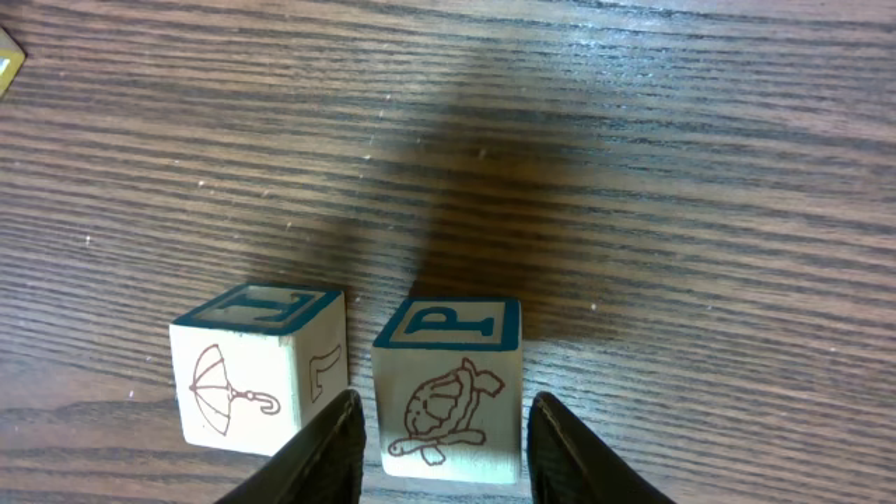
**Question:** Horizontally speaking, is the pale block located at (x=259, y=350) right of the tool tip? Reply YES or NO.
**Answer:** NO

**Question:** How far must you still advance to be level with the pale block located at (x=259, y=350) (mm)?
**Answer:** About 6 millimeters

